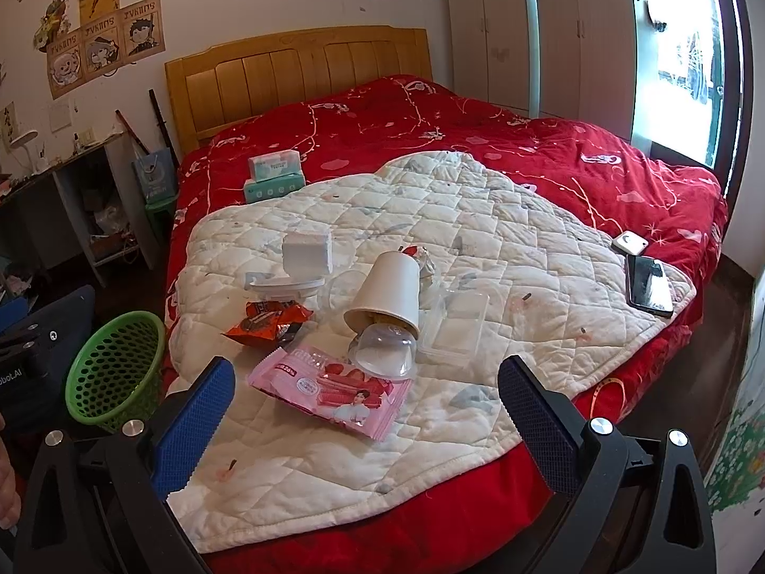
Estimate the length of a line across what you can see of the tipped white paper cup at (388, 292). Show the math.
Physical size: about 6.3 cm
Opposite edges: (357, 290), (419, 294)
Apparent size = sqrt((419 - 357)^2 + (294 - 290)^2) = 62 px
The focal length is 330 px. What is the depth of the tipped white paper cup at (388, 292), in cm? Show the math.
Depth = focal length * physical size / apparent size = 330 * 6.3 / 62 = 33.5 cm
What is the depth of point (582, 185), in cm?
67.9
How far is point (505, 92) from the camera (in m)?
1.852
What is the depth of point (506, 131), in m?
1.204
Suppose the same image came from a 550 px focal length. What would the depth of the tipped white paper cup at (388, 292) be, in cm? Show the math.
Depth = focal length * physical size / apparent size = 550 * 6.3 / 62 = 55.9 cm
